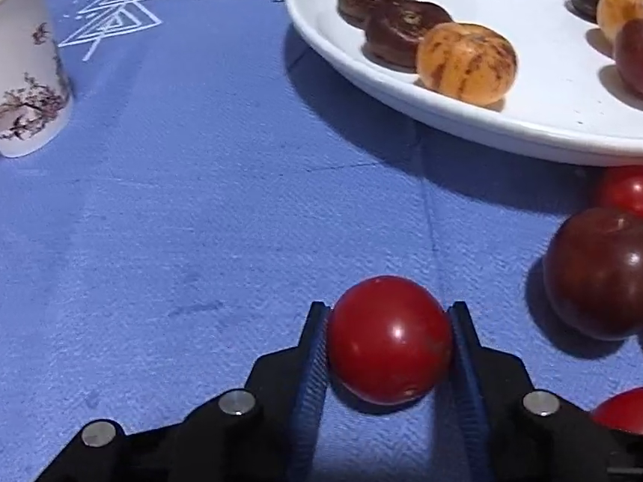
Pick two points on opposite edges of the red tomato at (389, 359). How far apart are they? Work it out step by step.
Actual size ≈ 3.2 cm
Opposite edges: (389, 275), (389, 406)
Size in pixels = 406 − 275 = 131 px
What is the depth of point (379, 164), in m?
0.17
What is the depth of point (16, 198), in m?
0.16
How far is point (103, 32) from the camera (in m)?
0.26
